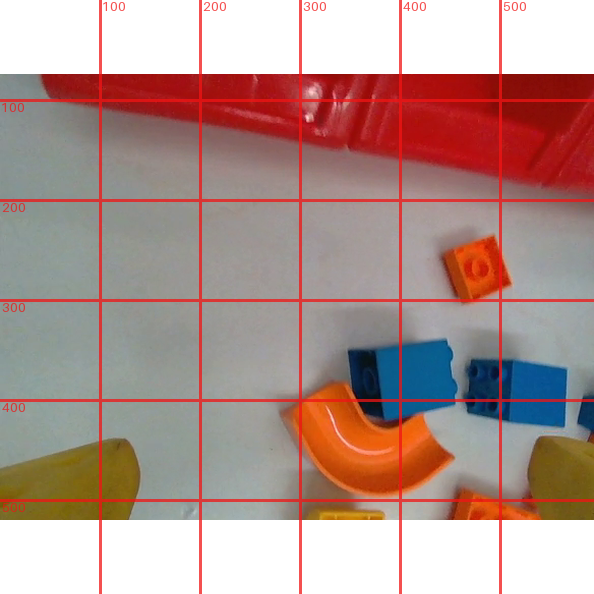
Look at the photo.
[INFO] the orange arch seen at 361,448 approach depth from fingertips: 0.072 meters
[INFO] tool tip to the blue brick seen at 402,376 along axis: 0.078 meters
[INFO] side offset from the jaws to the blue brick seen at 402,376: 0.032 meters right
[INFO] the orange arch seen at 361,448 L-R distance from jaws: 0.015 meters right
